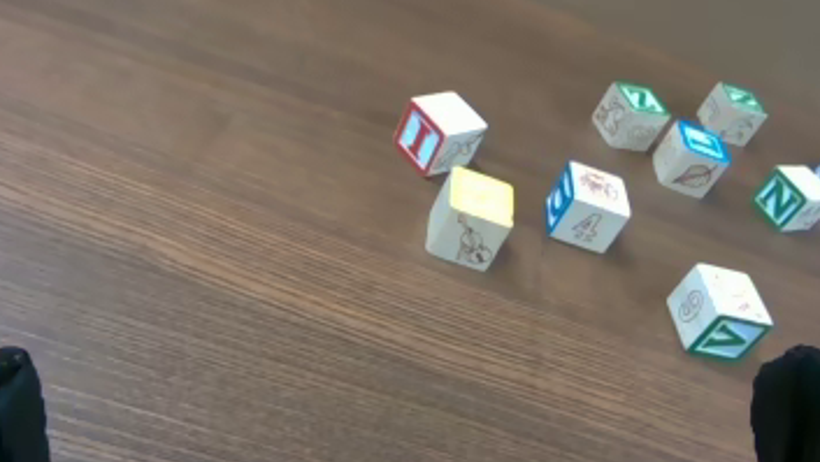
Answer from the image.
Prompt: If crop_x is updated from the white cube at pixel column 588, row 212's center x to the top cube at pixel column 440, row 133's center x, does the crop move toward the left or right?
Response: left

Prompt: Someone named the side of the top cube at pixel column 440, row 133 that the white cube at pixel column 588, row 212 is on and got it wrong. Which side did they name, left or right?
Response: left

